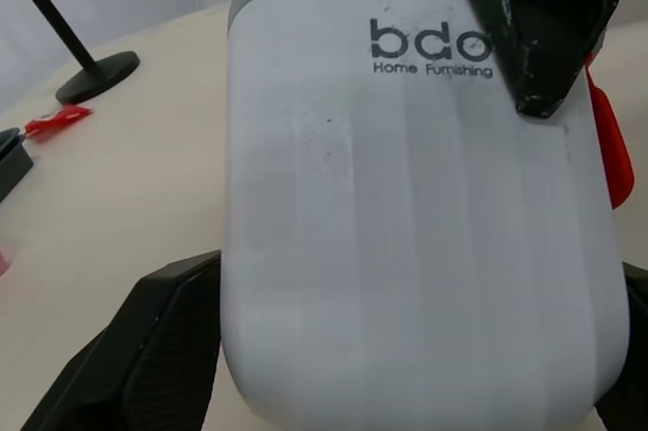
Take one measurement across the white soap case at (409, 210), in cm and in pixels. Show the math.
Actual span ≈ 5.9 cm
Opposite edges: (227, 210), (611, 210)
Span in pixels = 611 − 227 = 384 px
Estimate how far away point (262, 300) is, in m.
0.065
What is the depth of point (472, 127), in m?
0.071
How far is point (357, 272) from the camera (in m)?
0.064
